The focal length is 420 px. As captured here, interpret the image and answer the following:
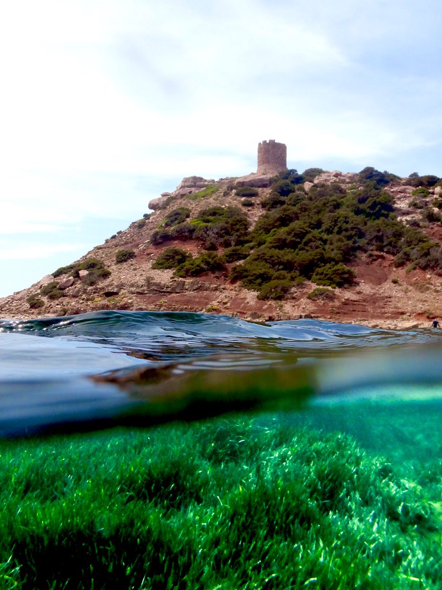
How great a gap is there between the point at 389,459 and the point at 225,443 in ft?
7.70

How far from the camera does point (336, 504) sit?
4509mm

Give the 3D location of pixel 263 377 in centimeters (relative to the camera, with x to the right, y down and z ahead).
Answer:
(78, 151, 779)

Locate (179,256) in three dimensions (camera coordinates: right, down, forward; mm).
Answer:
(-3514, -3242, 35532)

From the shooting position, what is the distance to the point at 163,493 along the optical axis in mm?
4289

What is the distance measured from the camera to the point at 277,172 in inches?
2204

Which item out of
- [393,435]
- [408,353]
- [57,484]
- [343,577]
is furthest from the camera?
[408,353]

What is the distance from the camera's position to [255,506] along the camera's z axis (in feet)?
12.3

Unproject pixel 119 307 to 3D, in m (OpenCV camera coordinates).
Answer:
(-6.87, 0.84, 28.29)

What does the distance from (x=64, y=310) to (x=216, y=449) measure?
25747 millimetres

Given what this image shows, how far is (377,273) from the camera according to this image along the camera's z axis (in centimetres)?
3057

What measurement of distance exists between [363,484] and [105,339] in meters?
8.54

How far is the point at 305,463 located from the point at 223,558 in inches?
91.2

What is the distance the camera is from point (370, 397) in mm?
8912

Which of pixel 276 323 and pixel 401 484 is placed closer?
pixel 401 484

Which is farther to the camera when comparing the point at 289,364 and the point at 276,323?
the point at 276,323

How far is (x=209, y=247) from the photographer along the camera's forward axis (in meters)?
37.0

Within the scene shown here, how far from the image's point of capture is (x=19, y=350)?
8776mm

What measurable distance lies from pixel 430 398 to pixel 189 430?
5.28 meters

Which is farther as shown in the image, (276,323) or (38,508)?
(276,323)

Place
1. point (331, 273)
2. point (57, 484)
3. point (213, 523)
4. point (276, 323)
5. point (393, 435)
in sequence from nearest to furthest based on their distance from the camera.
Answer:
1. point (213, 523)
2. point (57, 484)
3. point (393, 435)
4. point (276, 323)
5. point (331, 273)

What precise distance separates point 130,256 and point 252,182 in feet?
68.0

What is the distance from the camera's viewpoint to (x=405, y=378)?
898 cm
